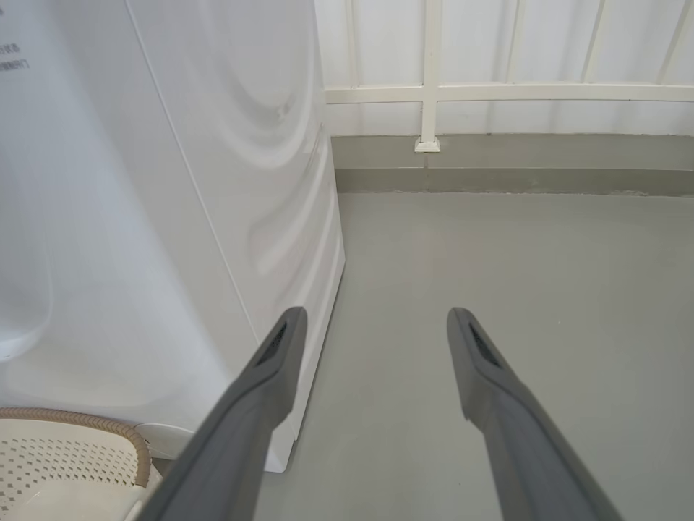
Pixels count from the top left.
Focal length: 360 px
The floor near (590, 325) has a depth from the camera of 0.616 meters.
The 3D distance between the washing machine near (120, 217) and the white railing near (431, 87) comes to 1.033 meters.
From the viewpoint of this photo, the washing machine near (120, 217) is 0.211 meters away.
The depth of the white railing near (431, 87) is 1.049 meters.
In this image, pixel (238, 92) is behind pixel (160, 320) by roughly 0.047 meters.
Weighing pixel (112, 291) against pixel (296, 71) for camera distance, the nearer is pixel (112, 291).
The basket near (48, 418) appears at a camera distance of 0.398 meters.
